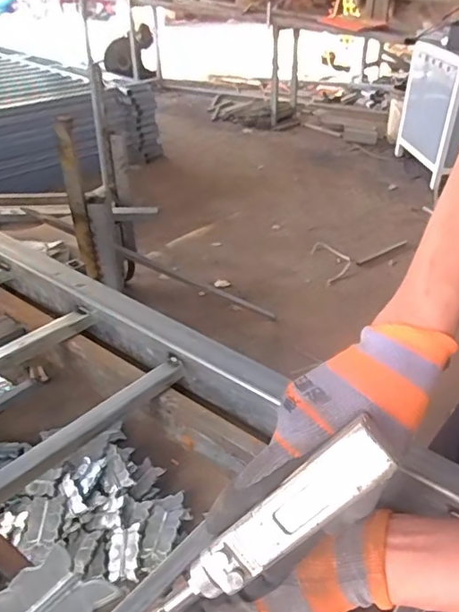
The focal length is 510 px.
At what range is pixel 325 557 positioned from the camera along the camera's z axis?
1.072 ft

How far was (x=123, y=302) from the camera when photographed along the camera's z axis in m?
0.678

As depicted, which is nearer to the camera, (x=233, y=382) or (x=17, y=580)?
(x=17, y=580)

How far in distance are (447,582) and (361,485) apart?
94 millimetres

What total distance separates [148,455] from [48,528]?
31.1 centimetres

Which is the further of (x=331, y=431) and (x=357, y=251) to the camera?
(x=357, y=251)

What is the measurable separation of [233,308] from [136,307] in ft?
5.436

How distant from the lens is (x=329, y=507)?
10.97 inches

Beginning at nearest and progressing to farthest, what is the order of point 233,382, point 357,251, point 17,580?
point 17,580 → point 233,382 → point 357,251

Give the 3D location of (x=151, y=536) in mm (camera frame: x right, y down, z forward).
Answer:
(-195, 594, 1270)

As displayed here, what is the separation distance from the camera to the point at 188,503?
4.506ft

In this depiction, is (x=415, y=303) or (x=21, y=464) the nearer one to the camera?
(x=415, y=303)

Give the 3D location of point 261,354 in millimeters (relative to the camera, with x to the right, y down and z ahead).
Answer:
(135, 204, 2018)

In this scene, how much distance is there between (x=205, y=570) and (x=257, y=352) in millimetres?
1755

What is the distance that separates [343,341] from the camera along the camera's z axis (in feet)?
6.870

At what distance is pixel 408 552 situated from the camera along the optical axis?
0.307 meters

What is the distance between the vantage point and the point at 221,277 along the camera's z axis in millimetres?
2545

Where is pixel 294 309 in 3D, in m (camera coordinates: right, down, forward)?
(0.302, 0.028, 2.302)

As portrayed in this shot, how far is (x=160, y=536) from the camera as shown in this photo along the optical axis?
4.169 feet

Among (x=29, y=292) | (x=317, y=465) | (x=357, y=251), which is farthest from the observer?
(x=357, y=251)

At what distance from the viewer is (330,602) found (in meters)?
0.314

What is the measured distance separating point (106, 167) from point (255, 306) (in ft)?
2.668

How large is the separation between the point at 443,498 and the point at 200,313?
75.19 inches
